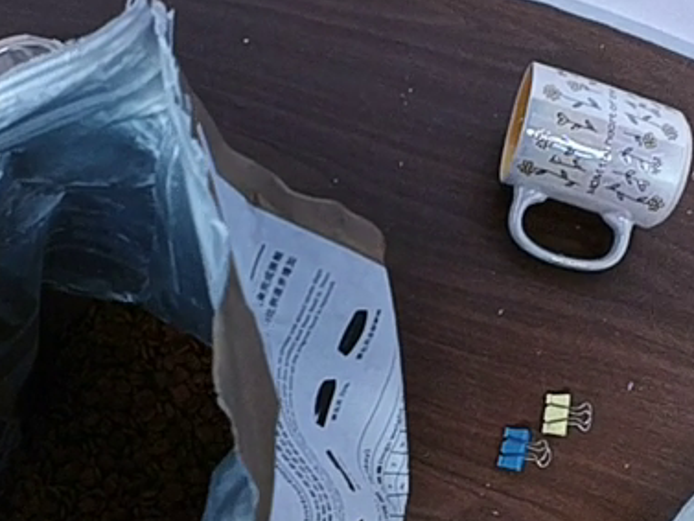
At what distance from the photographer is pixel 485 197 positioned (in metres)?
0.45

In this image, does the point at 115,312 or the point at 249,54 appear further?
the point at 249,54

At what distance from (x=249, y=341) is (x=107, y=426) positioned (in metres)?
0.18

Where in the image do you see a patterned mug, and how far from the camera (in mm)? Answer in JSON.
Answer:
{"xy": [602, 155], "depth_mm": 373}

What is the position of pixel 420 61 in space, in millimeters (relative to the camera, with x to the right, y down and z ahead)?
(62, -161, 492)

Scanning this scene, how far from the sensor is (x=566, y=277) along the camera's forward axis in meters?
0.43

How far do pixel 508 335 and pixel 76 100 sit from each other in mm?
348

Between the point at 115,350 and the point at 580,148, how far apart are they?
0.30 m

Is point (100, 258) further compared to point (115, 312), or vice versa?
point (115, 312)

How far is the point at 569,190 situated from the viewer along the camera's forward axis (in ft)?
1.30

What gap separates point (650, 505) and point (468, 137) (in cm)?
29.7

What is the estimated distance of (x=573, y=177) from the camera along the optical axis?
1.269 feet

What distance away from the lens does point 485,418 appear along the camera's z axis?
390mm

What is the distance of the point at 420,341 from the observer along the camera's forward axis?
408 millimetres

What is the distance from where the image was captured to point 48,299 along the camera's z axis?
0.26 metres

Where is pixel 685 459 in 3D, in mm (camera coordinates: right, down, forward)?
(239, 135, 379)

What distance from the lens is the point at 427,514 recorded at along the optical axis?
0.37 meters

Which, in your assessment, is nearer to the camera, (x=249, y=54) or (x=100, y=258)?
(x=100, y=258)
